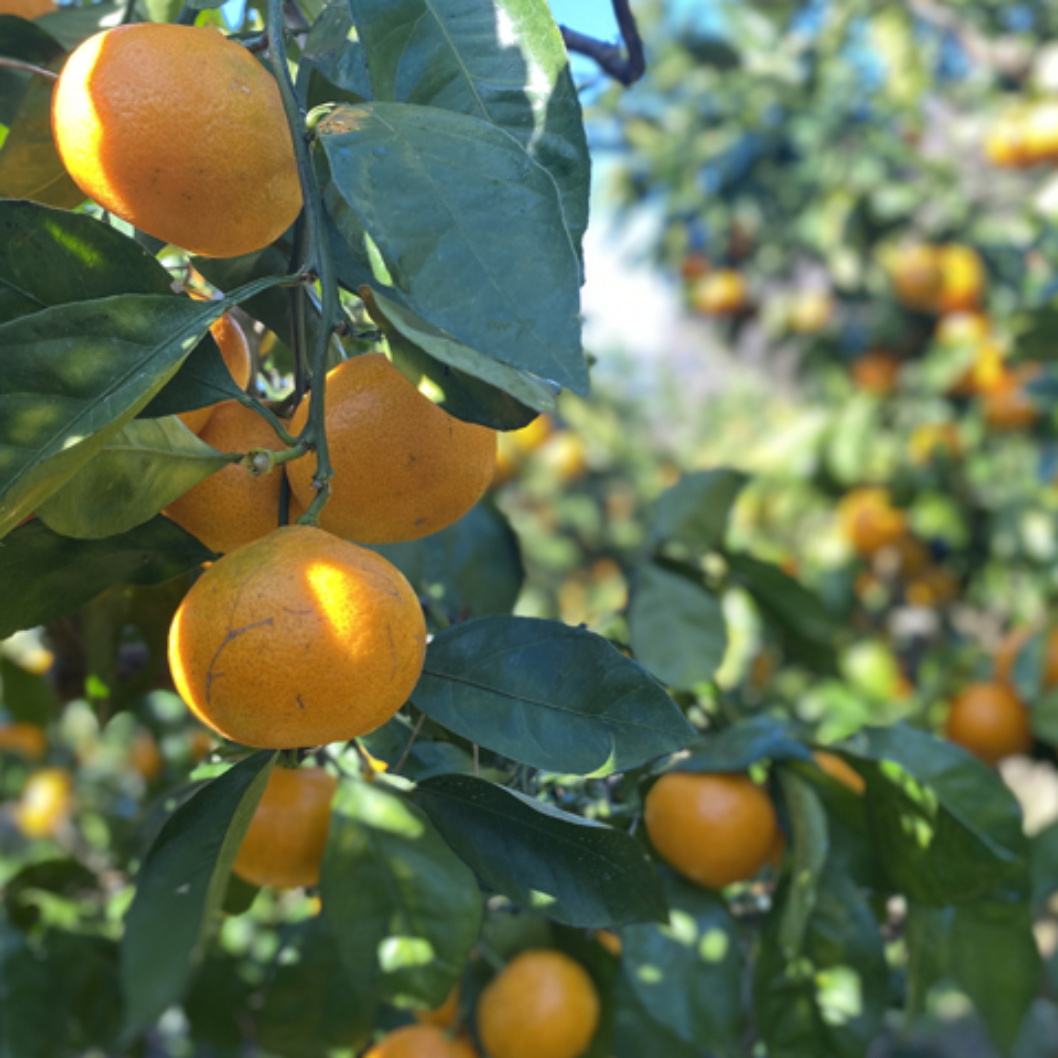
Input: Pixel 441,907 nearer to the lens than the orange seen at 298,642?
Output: no
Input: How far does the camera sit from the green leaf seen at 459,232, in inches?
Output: The green leaf seen at 459,232 sits about 15 in away.
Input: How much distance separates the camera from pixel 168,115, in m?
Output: Pixel 168,115 sits about 0.40 m away.
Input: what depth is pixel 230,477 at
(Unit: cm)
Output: It's 44 cm away.
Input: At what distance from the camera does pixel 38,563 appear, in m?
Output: 0.45 m.
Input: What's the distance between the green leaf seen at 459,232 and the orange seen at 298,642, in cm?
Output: It comes to 11 cm.
